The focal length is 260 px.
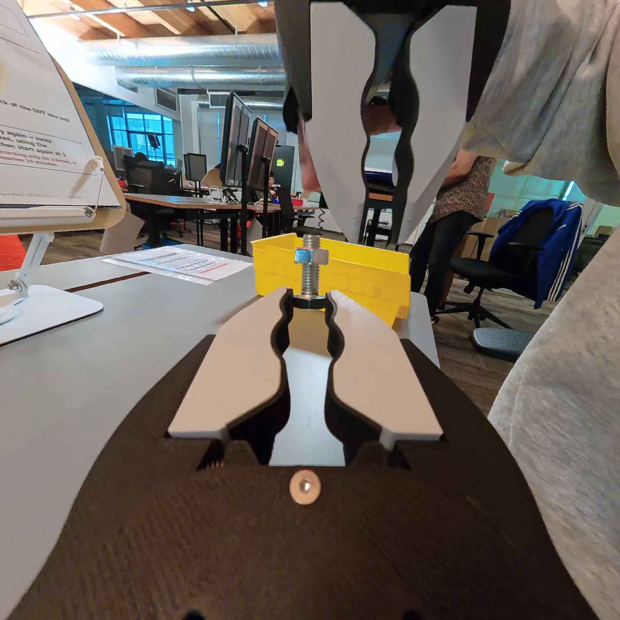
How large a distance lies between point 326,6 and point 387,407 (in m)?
0.148

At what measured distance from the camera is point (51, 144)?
0.309 metres

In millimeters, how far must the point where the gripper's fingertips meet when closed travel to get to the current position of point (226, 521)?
110

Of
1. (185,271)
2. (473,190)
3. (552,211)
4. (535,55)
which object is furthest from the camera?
(552,211)

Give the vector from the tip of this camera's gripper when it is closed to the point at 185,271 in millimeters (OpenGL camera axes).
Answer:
(-283, 79, -452)

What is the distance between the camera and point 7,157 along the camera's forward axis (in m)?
0.271

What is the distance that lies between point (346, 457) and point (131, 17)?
7591 millimetres

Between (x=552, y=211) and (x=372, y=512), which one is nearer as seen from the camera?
(x=372, y=512)

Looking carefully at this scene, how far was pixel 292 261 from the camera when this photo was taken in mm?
453

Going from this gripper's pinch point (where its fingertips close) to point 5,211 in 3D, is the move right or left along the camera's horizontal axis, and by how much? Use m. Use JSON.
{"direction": "left", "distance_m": 0.297}

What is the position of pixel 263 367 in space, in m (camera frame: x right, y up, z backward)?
(-0.014, -0.018, -0.082)

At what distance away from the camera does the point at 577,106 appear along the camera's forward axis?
22.1cm

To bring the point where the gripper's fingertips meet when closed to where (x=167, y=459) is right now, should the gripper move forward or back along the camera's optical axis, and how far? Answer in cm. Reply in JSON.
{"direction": "back", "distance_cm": 8.6}

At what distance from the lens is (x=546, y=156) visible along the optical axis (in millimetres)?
259

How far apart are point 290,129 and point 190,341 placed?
27.7cm

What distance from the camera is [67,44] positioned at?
4.942 meters

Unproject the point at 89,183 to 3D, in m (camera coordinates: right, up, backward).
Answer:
(-0.289, 0.166, -0.341)

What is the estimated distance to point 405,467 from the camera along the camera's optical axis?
0.194ft

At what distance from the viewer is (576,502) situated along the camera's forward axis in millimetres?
140

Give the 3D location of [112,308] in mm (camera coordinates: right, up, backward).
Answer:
(-303, 3, -398)

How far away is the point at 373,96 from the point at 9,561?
330 mm

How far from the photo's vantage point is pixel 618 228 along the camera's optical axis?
194mm

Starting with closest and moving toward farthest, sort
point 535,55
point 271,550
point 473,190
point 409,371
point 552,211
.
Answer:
point 271,550 < point 409,371 < point 535,55 < point 473,190 < point 552,211

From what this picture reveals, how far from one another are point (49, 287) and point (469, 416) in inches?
23.52

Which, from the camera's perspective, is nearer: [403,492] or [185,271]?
[403,492]

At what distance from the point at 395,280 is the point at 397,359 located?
1.131 ft

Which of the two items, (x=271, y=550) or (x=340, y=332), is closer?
(x=271, y=550)
